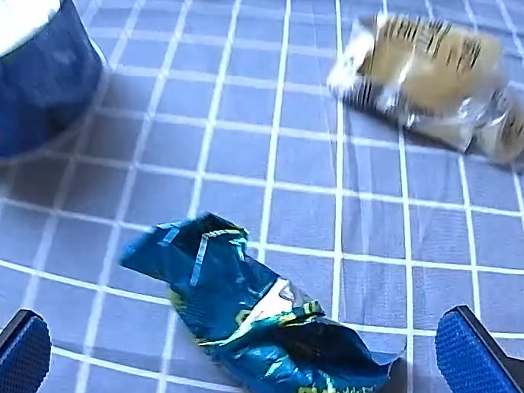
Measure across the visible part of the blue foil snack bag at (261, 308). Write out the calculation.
Actual size ≈ 3.0 cm
Endpoints: (218, 360), (286, 279)
Apparent size = √((286 − 218)² + (360 − 279)²) = 106 px
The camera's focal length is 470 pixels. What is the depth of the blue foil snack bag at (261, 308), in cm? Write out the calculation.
Distance from the camera = focal length × actual size ÷ apparent size = 470 × 3.0 ÷ 106 = 13.3 cm
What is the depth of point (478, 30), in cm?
23.0
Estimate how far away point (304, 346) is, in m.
0.12
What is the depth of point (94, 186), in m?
0.18
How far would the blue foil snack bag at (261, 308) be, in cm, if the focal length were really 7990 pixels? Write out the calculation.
Distance from the camera = focal length × actual size ÷ apparent size = 7990 × 3.0 ÷ 106 = 226.1 cm
